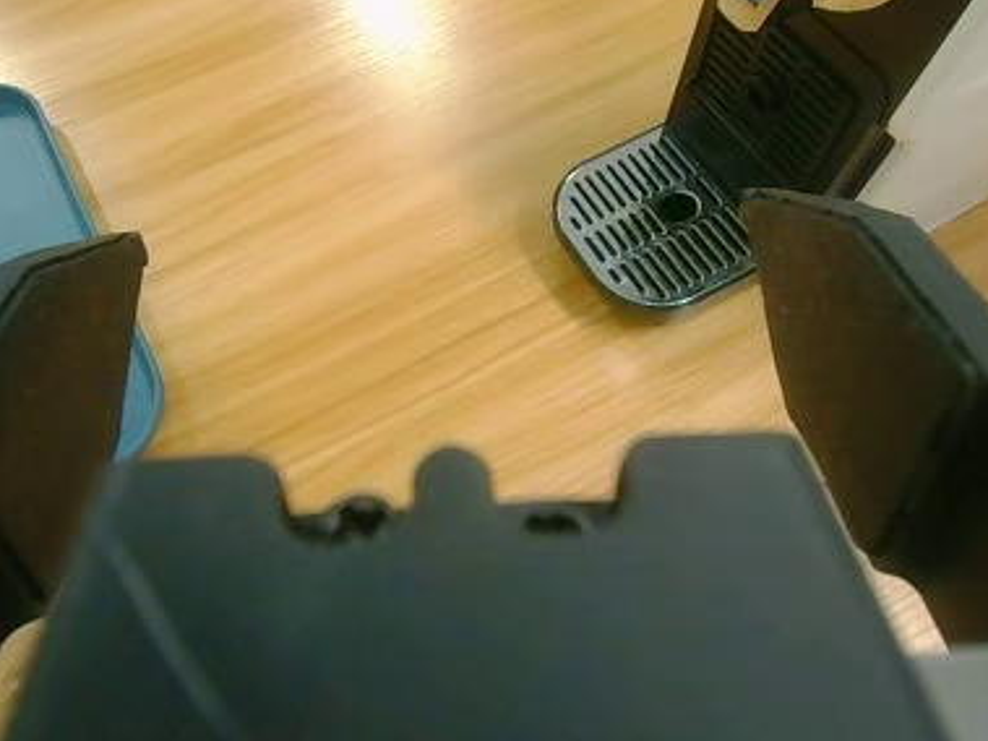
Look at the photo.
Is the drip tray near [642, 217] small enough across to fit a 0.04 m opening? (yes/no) no
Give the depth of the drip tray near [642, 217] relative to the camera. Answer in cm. 34.1
